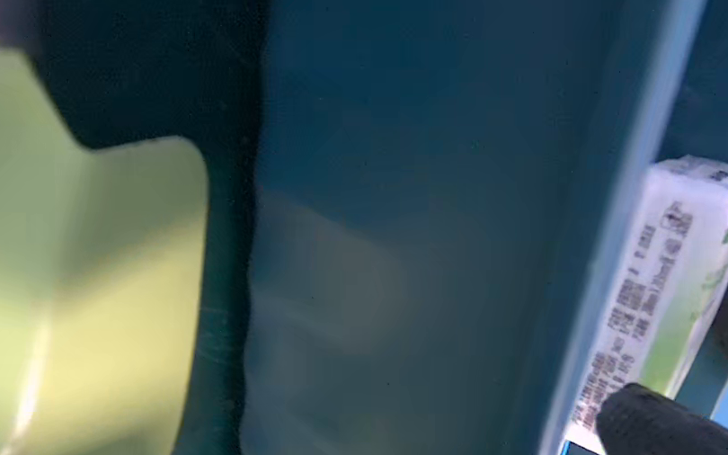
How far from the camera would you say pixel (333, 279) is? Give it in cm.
Approximately 8.5 cm.
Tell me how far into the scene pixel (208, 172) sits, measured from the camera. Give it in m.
Approximately 0.101 m.
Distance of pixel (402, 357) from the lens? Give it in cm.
Approximately 7.6 cm.
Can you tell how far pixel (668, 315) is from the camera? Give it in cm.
Approximately 14.5 cm.
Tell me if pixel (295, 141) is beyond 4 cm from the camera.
Yep.
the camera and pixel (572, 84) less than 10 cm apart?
Yep.
